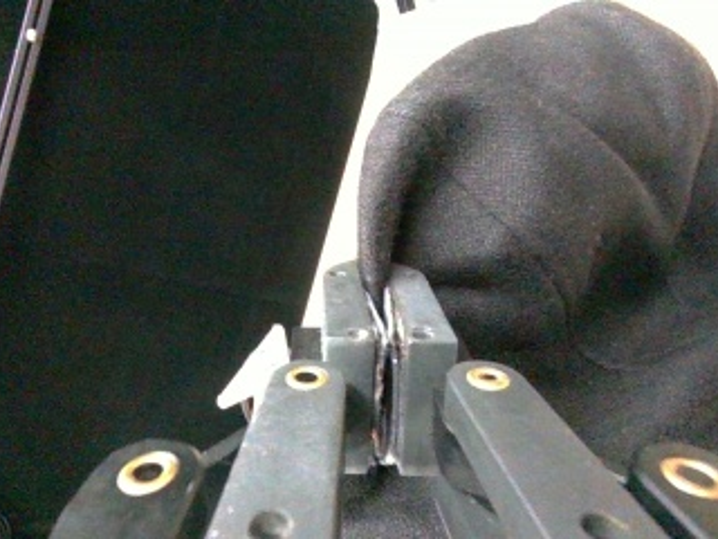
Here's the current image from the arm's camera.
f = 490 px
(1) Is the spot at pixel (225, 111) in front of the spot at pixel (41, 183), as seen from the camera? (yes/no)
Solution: no
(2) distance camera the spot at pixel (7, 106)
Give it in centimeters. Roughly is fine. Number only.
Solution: 90
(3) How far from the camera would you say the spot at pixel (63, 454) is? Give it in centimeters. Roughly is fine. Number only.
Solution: 115
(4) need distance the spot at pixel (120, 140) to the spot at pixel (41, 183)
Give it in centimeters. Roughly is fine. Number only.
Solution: 18
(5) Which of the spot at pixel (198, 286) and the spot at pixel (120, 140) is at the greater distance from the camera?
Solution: spot at pixel (198, 286)
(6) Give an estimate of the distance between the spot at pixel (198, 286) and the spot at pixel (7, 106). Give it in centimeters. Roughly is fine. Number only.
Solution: 55
